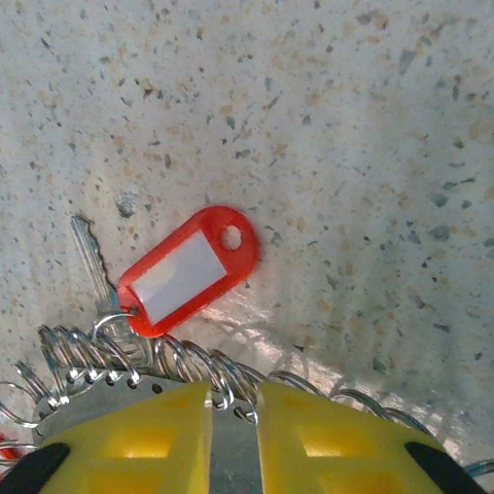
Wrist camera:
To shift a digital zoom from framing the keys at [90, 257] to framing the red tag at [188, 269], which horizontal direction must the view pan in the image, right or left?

Right

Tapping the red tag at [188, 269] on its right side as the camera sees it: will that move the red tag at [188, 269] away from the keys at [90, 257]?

No

